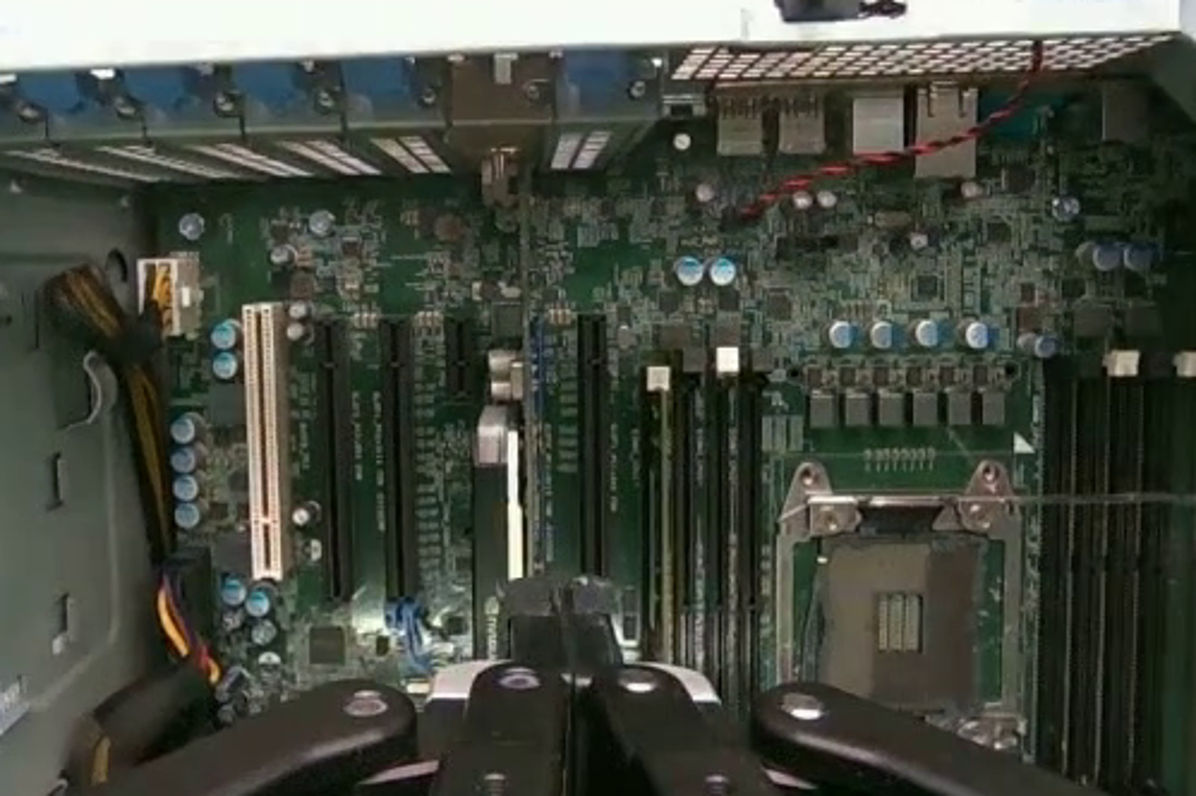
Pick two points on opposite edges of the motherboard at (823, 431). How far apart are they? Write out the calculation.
Physical span ≈ 31.4 cm
Edges: (173, 423), (1189, 437)
Span in pixels = sqrt((1189 - 173)^2 + (437 - 423)^2) = 1016 px
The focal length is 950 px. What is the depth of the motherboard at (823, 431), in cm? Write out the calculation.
Depth = focal length * physical span / span in pixels = 950 * 31.4 / 1016 = 29.4 cm
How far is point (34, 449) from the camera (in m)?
0.24
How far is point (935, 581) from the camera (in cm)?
29.2
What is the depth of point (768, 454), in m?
0.29
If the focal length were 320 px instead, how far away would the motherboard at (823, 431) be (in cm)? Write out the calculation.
Depth = focal length * physical span / span in pixels = 320 * 31.4 / 1016 = 9.9 cm
